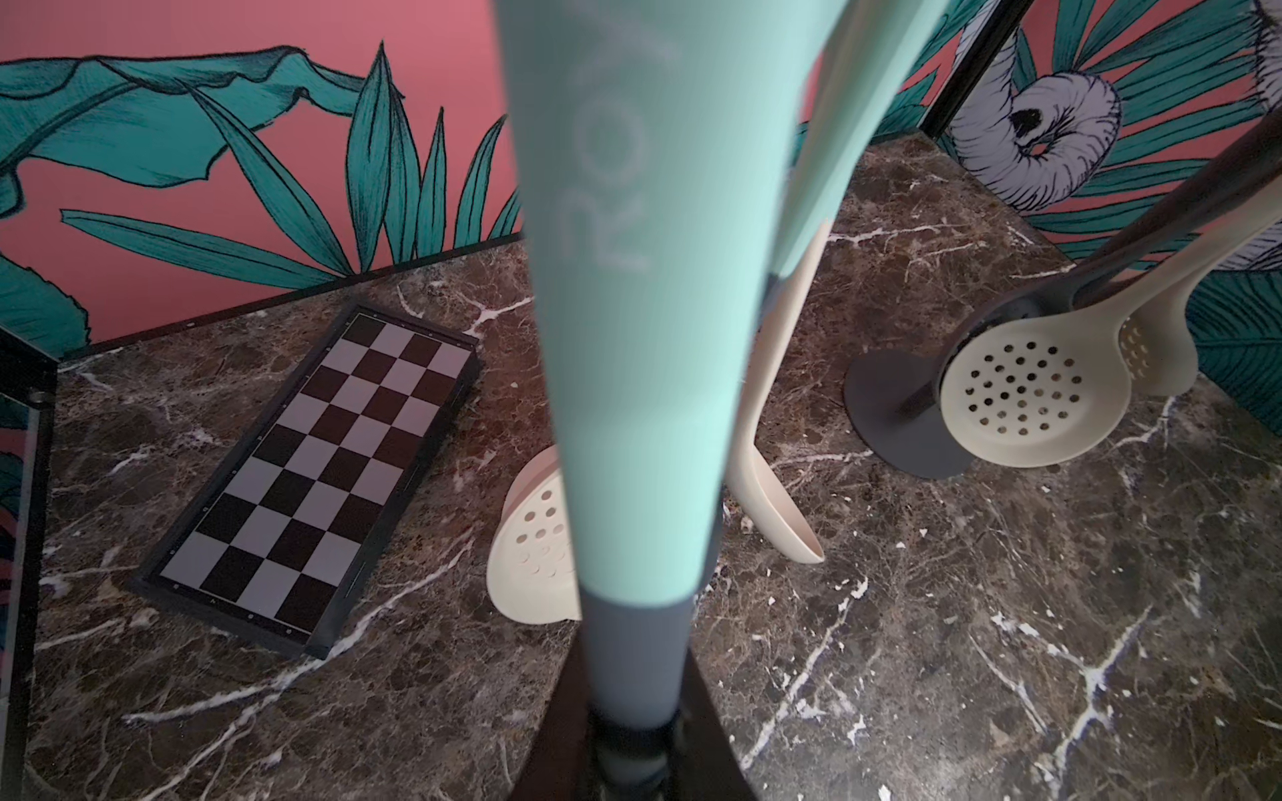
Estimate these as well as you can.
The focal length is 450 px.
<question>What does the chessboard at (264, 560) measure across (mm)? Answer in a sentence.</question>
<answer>The estimated width of the chessboard at (264, 560) is 132 mm.</answer>
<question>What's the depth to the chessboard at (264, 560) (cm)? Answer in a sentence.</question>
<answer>In this image, the depth of the chessboard at (264, 560) is roughly 30 cm.</answer>
